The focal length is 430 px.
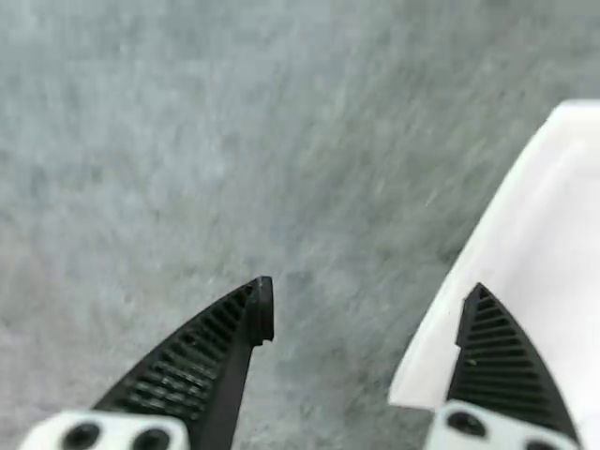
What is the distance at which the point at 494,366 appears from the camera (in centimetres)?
9.0

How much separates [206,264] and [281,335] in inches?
1.44

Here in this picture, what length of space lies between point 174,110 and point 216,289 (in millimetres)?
59

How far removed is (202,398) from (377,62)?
0.327 feet

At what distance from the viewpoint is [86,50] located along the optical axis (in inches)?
4.71

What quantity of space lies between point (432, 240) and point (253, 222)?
5.9 centimetres

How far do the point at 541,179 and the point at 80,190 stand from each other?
0.469 ft

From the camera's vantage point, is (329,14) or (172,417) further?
(329,14)

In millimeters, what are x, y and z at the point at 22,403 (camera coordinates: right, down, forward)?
(-95, 65, 152)

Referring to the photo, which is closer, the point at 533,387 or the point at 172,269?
the point at 533,387

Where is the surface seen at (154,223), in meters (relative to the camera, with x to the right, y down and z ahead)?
(-0.043, 0.001, 0.135)

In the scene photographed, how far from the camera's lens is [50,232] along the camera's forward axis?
0.136 metres

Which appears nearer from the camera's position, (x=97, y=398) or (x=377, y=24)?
(x=377, y=24)

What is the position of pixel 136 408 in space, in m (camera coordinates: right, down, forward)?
(-0.029, 0.035, 0.080)

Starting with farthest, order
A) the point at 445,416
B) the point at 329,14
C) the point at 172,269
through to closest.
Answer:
the point at 172,269
the point at 329,14
the point at 445,416

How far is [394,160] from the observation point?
0.435ft

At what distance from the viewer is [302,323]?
14.8 centimetres

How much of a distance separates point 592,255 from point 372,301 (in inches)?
2.89

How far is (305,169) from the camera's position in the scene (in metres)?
0.132

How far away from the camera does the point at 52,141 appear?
12.7cm

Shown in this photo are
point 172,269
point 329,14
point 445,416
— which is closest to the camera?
point 445,416

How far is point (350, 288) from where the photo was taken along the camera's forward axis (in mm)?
145

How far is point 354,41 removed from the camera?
0.122 metres
